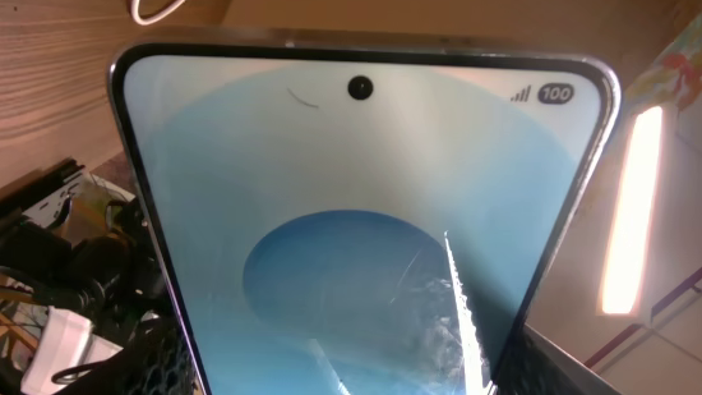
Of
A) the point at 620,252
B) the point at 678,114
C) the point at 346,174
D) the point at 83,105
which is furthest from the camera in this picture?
the point at 678,114

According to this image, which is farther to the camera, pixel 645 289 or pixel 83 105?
pixel 645 289

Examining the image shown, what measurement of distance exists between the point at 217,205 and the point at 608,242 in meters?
2.09

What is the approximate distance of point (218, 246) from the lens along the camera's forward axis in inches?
2.89

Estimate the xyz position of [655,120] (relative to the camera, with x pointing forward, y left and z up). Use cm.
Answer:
(191.8, -142.2, 35.8)

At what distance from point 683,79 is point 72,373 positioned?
271.7 cm

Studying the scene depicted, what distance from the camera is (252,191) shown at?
6.7 centimetres

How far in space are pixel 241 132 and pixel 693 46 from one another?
2.71m

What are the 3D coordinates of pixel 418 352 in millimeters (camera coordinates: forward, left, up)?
(87, -14, -32)

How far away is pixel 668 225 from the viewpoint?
1.96m

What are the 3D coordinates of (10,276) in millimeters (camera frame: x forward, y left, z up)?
(449, 375, -87)

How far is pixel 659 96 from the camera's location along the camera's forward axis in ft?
7.01

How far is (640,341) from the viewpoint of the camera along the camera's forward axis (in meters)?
2.08

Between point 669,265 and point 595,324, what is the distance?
432 mm

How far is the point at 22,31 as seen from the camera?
344mm

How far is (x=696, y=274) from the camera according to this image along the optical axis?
173.8 cm

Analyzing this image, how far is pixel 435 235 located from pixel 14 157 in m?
0.53

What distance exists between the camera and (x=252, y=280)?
0.08 m

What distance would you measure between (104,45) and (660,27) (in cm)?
93.7

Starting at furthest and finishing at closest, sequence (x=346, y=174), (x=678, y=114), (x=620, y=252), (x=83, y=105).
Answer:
(x=678, y=114)
(x=620, y=252)
(x=83, y=105)
(x=346, y=174)

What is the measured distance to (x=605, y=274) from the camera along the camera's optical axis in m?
1.68

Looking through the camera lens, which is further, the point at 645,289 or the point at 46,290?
the point at 645,289

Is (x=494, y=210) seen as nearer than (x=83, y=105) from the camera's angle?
Yes
